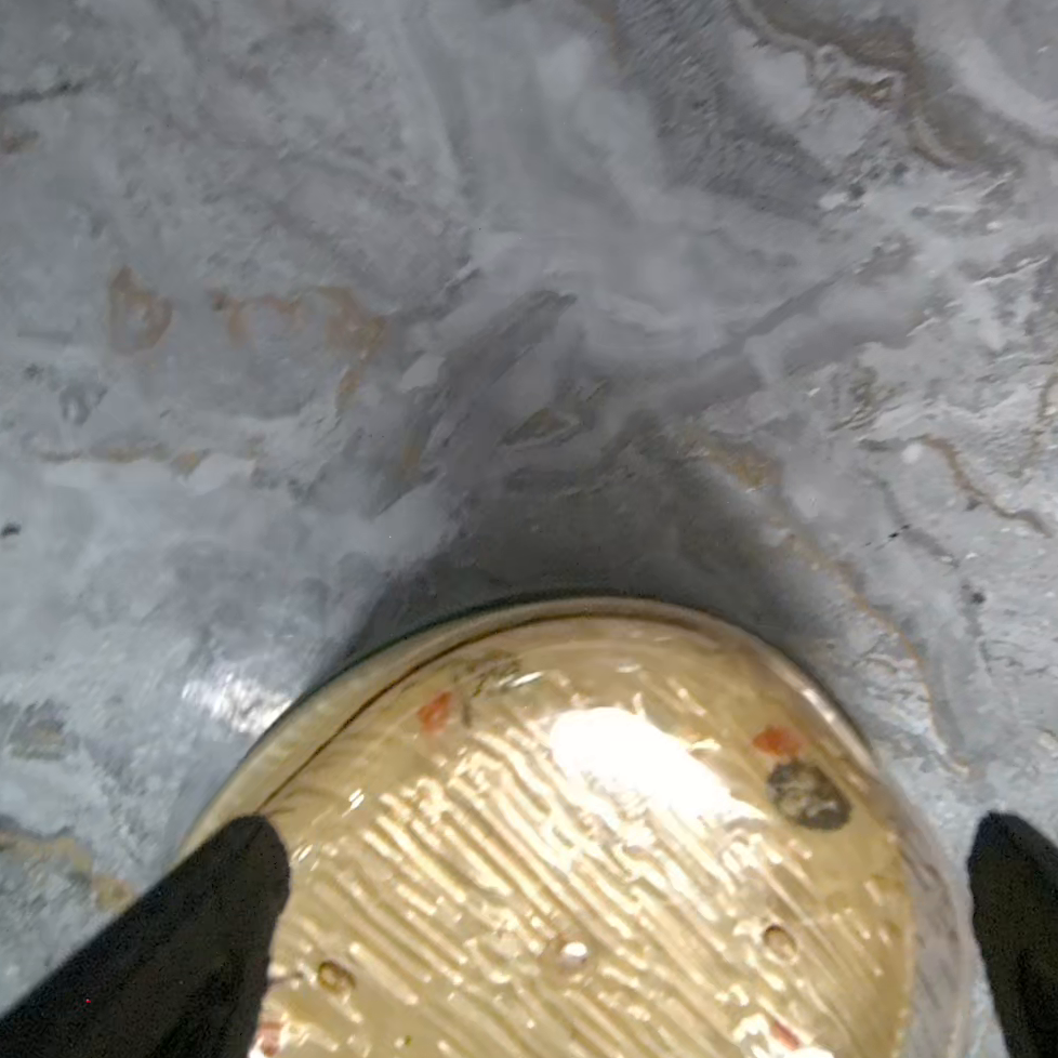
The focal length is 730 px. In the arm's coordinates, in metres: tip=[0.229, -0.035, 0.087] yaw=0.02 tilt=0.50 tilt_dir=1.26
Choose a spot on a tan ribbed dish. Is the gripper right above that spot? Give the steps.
Tan ribbed dish: at (619, 920)
Spot straight below the gripper: (579, 732)
Error right in the image ≈ 0.008 m
Error up in the image ≈ -0.036 m
Image right, in the arm's axes = (cos(yaw), sin(yaw)) = (cos(0.02), sin(0.02)) = (1.000, 0.020)
Image up, in the arm's axes = (-sin(yaw), cos(yaw)) = (-0.020, 1.000)
Move = error right × image right + error up × image up = 0.008 × (1.000, 0.020) + (-0.036) × (-0.020, 1.000) = (0.009, -0.036) m
Target = tip + move = (0.229, -0.035) + (0.009, -0.036) = (0.238, -0.071) m
Length of the move = √(0.009² + (-0.036)²) = 0.037 m
Lined up (within 0.02 m)? 0.037 ≥ 0.02, so no
